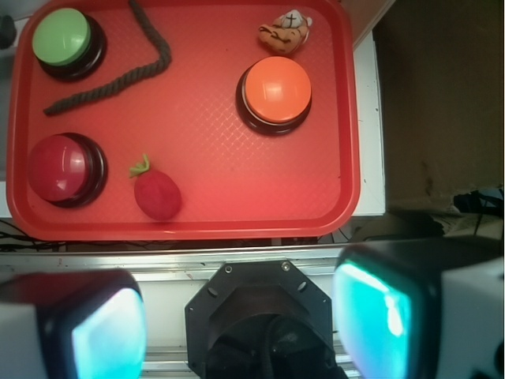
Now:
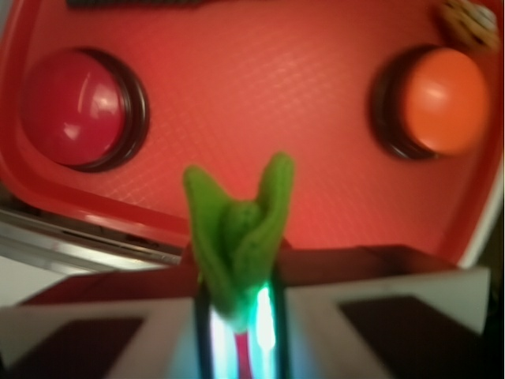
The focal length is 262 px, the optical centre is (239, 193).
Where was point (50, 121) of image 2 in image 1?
[48, 178]
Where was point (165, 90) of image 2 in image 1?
[113, 144]
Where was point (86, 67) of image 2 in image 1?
[63, 143]
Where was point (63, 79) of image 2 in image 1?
[51, 152]
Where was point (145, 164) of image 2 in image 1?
[112, 193]
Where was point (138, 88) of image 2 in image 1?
[95, 147]
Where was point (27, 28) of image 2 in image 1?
[24, 134]
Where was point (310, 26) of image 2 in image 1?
[185, 80]
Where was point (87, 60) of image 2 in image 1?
[62, 139]
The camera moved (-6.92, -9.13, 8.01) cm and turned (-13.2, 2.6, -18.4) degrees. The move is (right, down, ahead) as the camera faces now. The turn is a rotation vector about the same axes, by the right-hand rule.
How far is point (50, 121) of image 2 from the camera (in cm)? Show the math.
In image 1: (48, 178)
Lens distortion: too large to triangulate
Estimated depth ~ 15.3 cm
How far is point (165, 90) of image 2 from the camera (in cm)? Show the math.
In image 1: (113, 144)
Lens distortion: small
Without the rotation = (113, 144) rotated by (13.2, -2.6, 18.4) degrees = (120, 31)
Shift in y = 31 - 90 = -59 px
Pixels from centre = 31 - 193 = -162 px
Depth = (focal length * move down - pixels from centre * move ahead) / shift = (262 * (-9.13) - (-162) * 8.01) / (-59) = (-2392.06 - (-1297.62)) / (-59) = -1094.44 / (-59) = 18.5 cm
